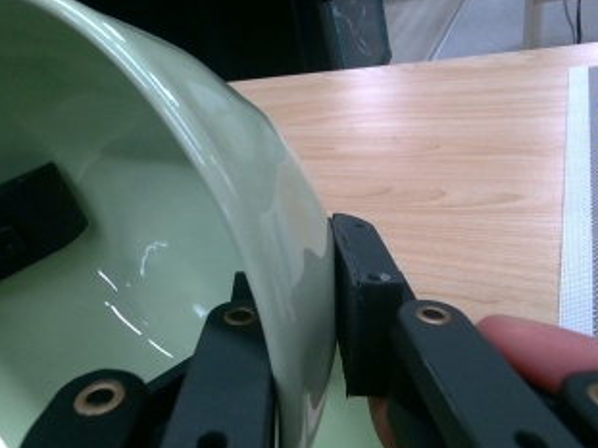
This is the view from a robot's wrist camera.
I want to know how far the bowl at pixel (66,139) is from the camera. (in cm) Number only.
11.4
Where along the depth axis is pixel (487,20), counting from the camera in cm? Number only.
214.2
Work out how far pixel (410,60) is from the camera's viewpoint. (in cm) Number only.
204.5
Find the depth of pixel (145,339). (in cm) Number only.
15.8
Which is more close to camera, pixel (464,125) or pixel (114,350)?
pixel (114,350)
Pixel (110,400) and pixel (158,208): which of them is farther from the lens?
pixel (158,208)
